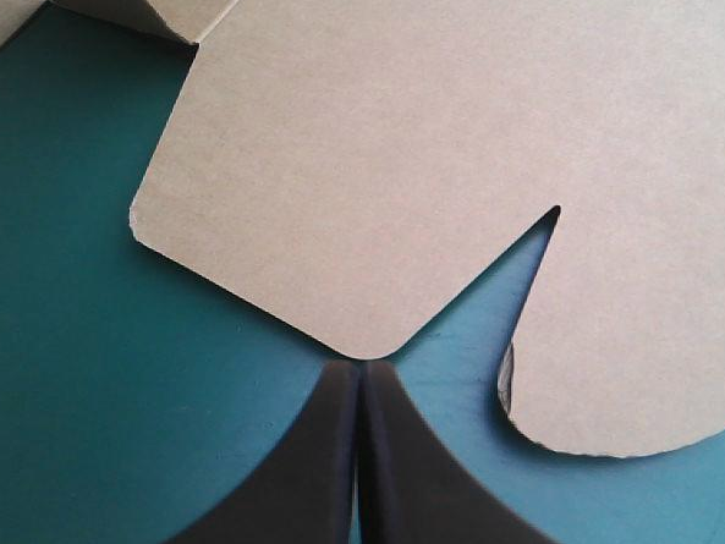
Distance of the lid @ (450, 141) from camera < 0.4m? yep
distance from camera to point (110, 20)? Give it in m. around 0.288m
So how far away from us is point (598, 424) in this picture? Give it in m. around 0.216m
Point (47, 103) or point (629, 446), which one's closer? point (629, 446)
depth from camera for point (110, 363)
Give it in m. around 0.226m
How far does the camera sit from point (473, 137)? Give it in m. around 0.264m
